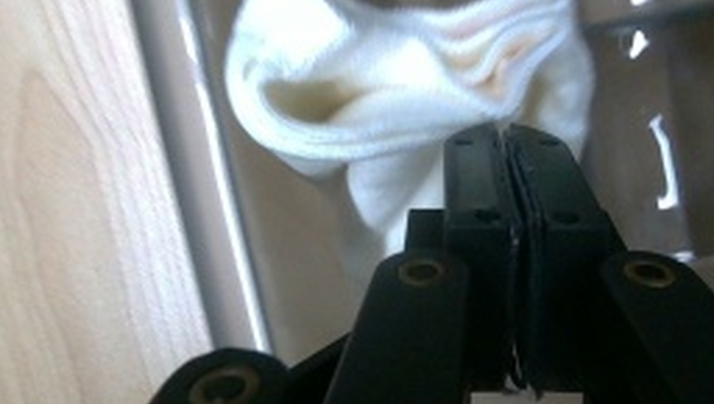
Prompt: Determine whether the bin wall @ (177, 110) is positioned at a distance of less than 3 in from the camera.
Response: No

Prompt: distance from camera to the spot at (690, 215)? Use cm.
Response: 16.5 cm

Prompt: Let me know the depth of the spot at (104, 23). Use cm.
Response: 16.7 cm

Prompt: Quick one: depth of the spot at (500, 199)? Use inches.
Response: 3.3 in

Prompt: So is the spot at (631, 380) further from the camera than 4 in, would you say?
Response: No

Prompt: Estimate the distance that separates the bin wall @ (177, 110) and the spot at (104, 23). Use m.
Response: 0.029 m

